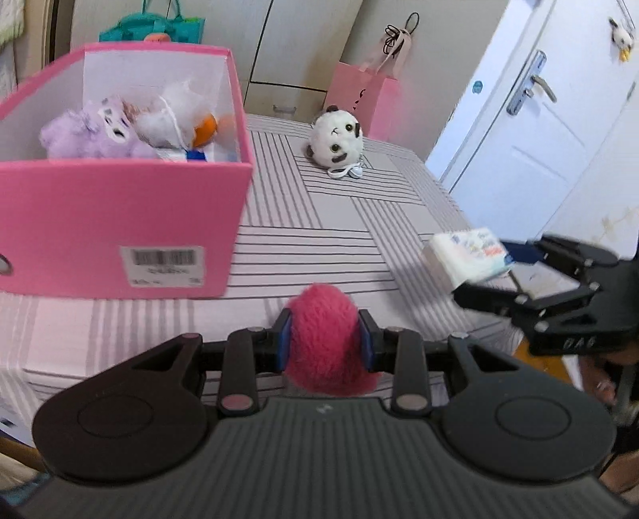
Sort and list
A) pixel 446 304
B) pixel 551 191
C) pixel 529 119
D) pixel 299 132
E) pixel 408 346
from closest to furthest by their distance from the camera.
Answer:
1. pixel 408 346
2. pixel 446 304
3. pixel 299 132
4. pixel 529 119
5. pixel 551 191

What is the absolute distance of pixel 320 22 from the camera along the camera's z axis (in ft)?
2.926

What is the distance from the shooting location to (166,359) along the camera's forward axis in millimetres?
81

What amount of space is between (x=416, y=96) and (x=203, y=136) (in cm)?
66.9

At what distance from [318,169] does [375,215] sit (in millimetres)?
97

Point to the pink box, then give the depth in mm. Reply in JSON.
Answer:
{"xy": [120, 224], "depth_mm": 124}

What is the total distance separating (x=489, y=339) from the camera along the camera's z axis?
0.265 meters

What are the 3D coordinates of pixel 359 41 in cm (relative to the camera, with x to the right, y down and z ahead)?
(14.4, -81.4, 96.9)

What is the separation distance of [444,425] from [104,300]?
209 mm

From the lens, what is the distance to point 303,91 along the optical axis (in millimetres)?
1118

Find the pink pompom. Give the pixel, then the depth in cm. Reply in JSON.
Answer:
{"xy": [326, 339], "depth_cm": 13.0}

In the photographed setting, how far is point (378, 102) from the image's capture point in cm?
76.3

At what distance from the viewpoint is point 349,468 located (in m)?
0.040

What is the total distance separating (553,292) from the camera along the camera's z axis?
1181 mm

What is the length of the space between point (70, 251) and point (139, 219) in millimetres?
54

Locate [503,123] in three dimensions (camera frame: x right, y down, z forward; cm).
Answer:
(51.3, -35.2, 67.9)

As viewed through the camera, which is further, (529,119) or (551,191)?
(551,191)

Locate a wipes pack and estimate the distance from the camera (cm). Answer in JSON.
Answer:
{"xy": [463, 256], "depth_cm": 19.4}

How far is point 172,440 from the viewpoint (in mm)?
43

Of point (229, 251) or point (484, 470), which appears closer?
point (484, 470)
